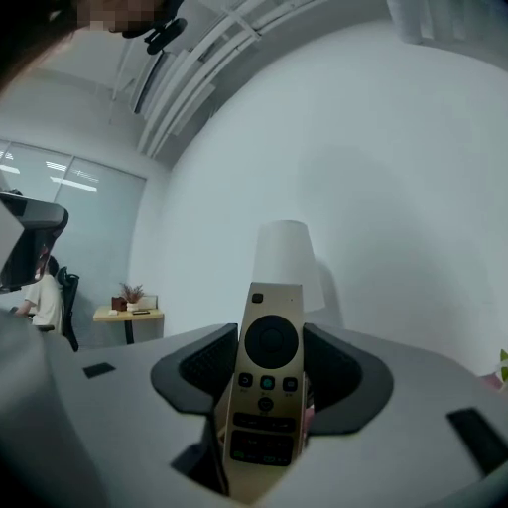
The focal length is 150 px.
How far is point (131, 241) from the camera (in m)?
1.421
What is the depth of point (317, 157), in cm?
42.1
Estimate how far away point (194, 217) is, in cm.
91.3
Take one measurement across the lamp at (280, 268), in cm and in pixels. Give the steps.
Physical size ≈ 12.4 cm
Edge pixels: (253, 273), (315, 262)
Size in pixels = √((315 − 253)² + (273 − 262)²) = 63 px
